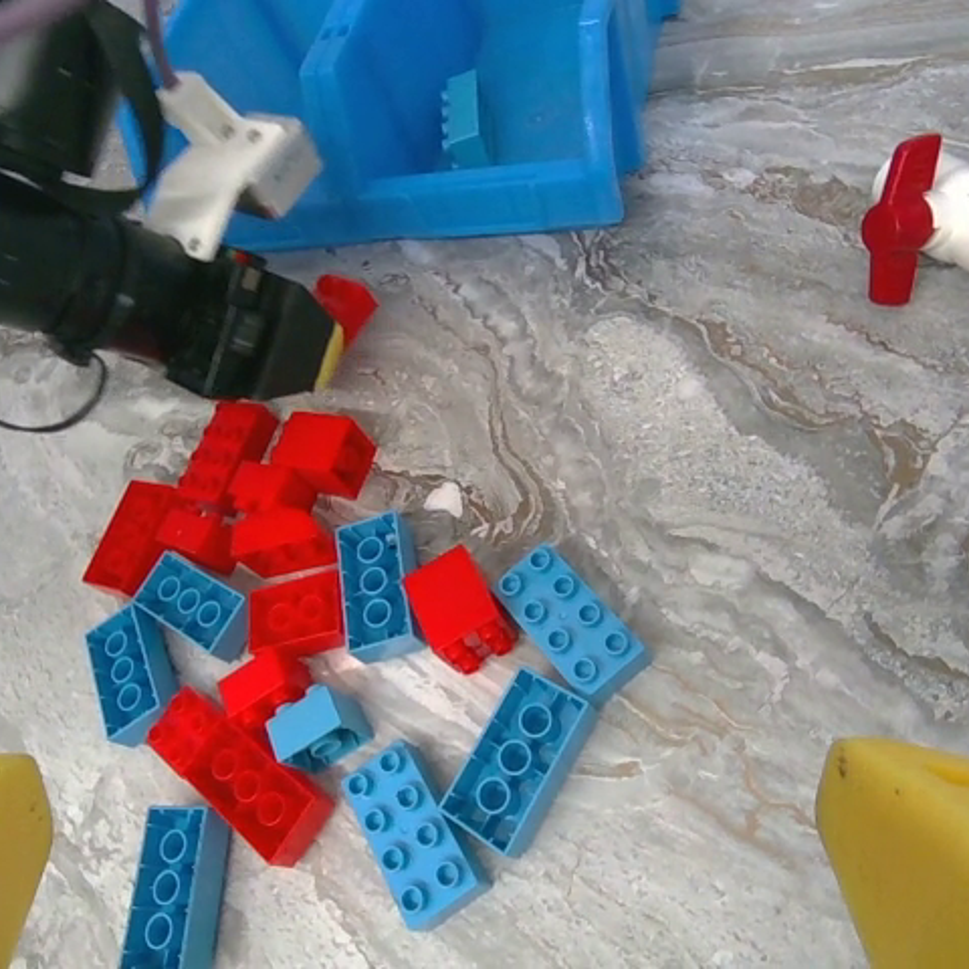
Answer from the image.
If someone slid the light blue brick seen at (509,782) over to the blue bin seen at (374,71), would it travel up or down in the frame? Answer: Up.
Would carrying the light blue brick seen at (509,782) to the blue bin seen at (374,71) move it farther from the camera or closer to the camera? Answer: Farther.
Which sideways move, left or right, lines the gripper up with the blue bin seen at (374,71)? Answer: Left.
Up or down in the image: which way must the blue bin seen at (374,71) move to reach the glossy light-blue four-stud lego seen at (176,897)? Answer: Down.
